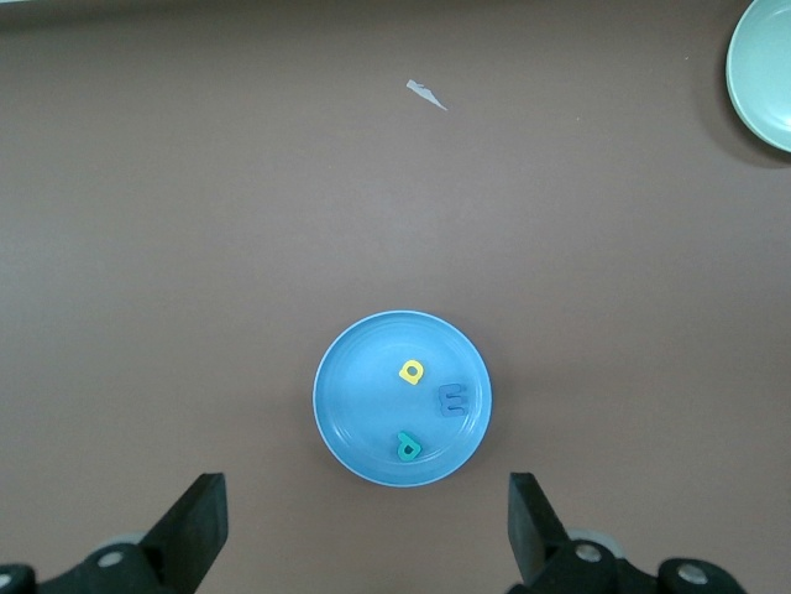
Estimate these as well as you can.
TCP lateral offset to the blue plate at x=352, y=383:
1.7 inches to the left
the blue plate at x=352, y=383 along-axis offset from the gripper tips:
15.0 inches
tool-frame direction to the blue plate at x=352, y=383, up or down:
down
